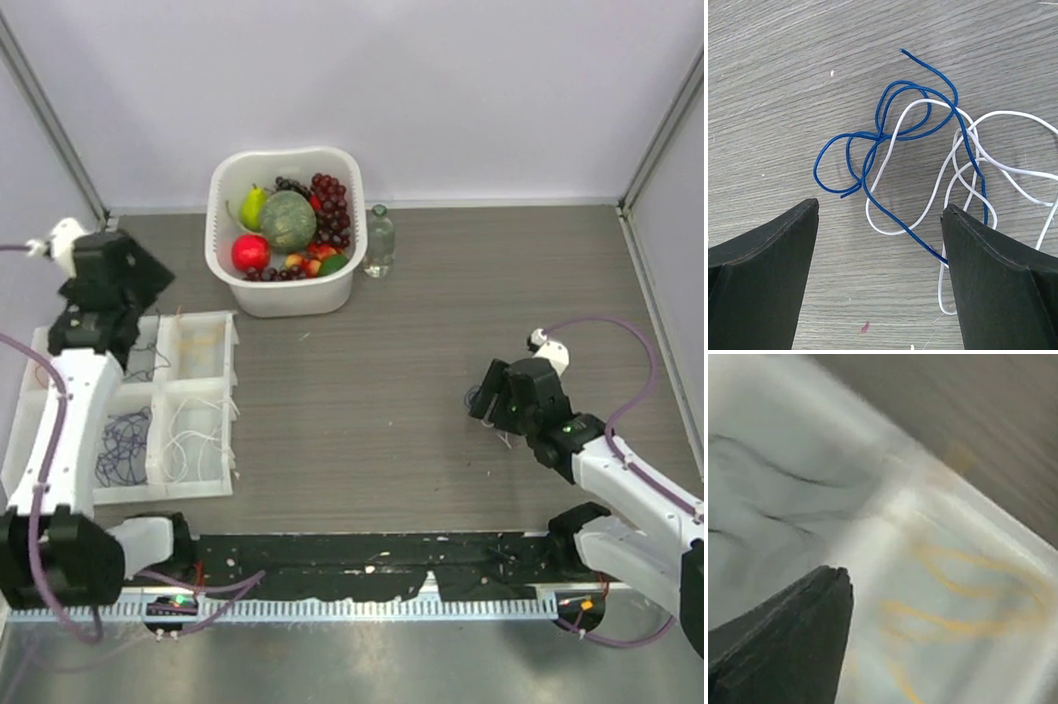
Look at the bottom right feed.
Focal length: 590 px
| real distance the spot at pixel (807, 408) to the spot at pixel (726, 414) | 2 inches |
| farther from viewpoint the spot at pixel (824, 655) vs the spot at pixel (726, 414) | the spot at pixel (726, 414) |
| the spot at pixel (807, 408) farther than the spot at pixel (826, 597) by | 8 inches |
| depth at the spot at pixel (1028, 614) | 14 inches |
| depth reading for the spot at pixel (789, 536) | 15 inches |
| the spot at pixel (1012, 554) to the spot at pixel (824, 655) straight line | 9 inches |
